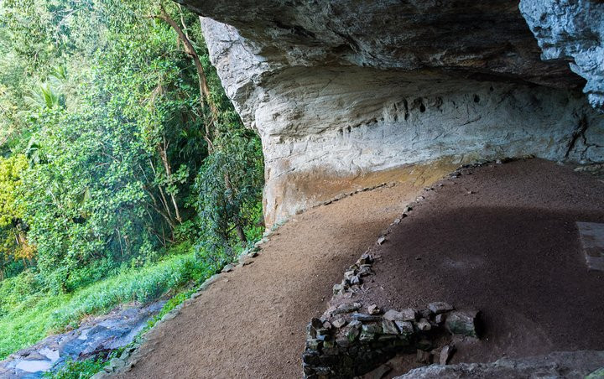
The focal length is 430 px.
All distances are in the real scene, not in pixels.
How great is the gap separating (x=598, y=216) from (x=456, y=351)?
292 cm

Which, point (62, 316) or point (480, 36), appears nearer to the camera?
point (480, 36)

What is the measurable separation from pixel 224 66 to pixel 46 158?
7.73 meters

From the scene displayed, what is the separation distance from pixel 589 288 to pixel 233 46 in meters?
7.95

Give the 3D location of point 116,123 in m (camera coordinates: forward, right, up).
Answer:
(12.90, -5.59, 1.98)

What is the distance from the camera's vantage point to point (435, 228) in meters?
5.38

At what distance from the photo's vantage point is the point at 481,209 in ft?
19.0

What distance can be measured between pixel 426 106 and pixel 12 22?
9.24 m

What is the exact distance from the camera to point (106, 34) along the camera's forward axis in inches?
494

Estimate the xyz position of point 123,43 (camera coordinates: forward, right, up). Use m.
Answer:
(12.12, -5.03, 4.13)

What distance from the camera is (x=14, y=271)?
19688 millimetres

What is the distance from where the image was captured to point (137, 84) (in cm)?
1262

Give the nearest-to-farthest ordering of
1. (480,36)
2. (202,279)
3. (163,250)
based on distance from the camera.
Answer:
(480,36) < (202,279) < (163,250)

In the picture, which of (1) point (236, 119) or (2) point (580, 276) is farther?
(1) point (236, 119)

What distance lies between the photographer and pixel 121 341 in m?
9.29

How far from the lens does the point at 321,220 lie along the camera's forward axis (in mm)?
7945

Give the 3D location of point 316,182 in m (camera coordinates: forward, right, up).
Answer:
(10.05, 0.34, 0.17)

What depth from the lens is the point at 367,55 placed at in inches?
239

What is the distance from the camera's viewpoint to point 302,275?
5.74 meters

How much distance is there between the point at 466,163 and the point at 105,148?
10.8 m

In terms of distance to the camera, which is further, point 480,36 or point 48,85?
point 48,85

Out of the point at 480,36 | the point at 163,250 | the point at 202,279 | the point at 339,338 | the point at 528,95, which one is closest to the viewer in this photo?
the point at 339,338

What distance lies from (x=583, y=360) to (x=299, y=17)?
179 inches
